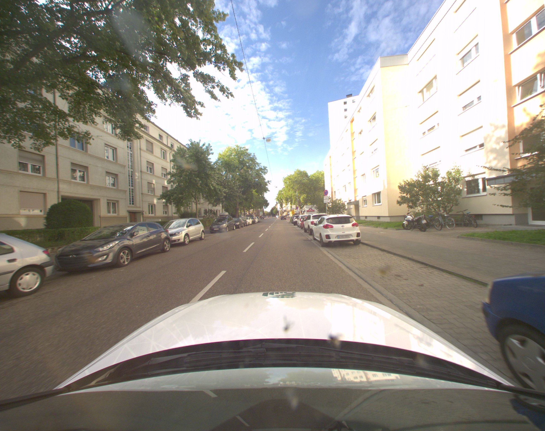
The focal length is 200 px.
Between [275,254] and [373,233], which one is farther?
[373,233]

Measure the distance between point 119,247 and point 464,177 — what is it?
19.5 m

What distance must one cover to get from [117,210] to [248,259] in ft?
78.5

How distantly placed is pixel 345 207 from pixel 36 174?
33935mm

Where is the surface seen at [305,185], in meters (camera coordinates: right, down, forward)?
(10.38, -9.99, 72.43)

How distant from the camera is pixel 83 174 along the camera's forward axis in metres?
21.1

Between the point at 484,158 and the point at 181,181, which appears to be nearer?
the point at 484,158

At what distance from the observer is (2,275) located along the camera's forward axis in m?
3.91

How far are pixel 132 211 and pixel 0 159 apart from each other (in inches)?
470

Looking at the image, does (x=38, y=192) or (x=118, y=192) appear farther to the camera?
(x=118, y=192)

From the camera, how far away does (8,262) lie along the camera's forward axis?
13.2 ft

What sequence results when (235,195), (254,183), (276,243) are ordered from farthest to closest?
1. (254,183)
2. (235,195)
3. (276,243)

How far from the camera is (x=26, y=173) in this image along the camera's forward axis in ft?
49.9

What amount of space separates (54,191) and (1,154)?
3804 millimetres

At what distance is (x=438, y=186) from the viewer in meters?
13.9

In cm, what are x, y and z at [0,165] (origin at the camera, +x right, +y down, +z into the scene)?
(-1841, -324, 1361)

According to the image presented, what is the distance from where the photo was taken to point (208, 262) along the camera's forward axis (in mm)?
6668

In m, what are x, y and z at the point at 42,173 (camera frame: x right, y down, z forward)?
(-18.59, -3.22, 16.20)

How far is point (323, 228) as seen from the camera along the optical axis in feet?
30.7

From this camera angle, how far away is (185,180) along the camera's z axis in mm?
21575

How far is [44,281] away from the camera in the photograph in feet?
15.5

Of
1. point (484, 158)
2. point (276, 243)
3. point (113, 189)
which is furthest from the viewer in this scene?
point (113, 189)

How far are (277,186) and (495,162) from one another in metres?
43.1
